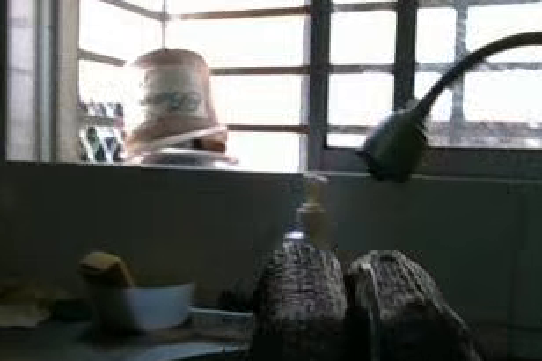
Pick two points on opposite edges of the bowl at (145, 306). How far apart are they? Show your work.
Physical size ≈ 10.8 cm
Endpoints: (93, 306), (188, 307)
Size in pixels = √((188 − 93)² + (307 − 306)²) = 95 px
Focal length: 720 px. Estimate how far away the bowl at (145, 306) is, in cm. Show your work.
Depth = focal length × physical size / size in pixels = 720 × 10.8 / 95 = 81.9 cm
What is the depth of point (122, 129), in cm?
119.2
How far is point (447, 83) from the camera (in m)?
0.58
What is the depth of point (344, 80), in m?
0.91
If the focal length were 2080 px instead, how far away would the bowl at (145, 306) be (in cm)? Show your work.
Depth = focal length × physical size / size in pixels = 2080 × 10.8 / 95 = 236.5 cm
